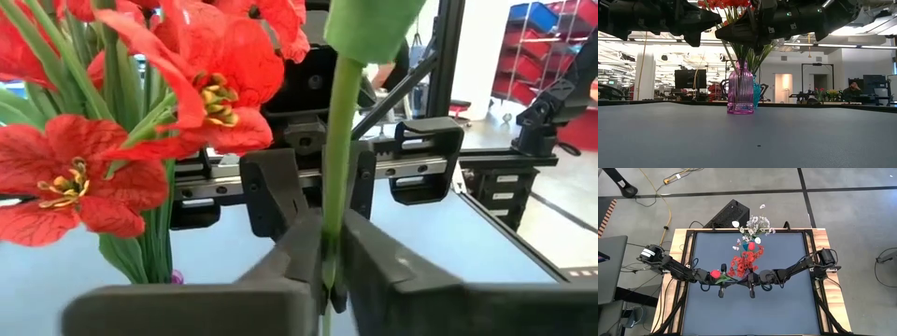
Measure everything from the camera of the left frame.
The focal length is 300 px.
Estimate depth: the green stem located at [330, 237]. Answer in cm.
Around 9.6 centimeters.
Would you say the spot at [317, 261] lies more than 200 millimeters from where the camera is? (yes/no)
No.
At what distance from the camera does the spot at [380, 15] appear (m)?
Around 0.061 meters.
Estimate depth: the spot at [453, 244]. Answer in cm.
Around 40.8 centimeters.
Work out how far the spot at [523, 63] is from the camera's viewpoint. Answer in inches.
Around 153.4 inches.
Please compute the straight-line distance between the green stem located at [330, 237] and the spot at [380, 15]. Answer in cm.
Around 6.4 centimeters.
